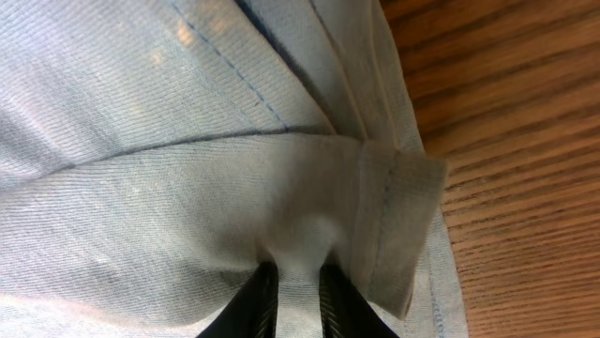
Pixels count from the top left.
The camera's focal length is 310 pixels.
Please find the distance between the stitched hem seen at (394, 216) and the gripper's fingertips. Reply in plain English. 0.036 m from the fingertips.
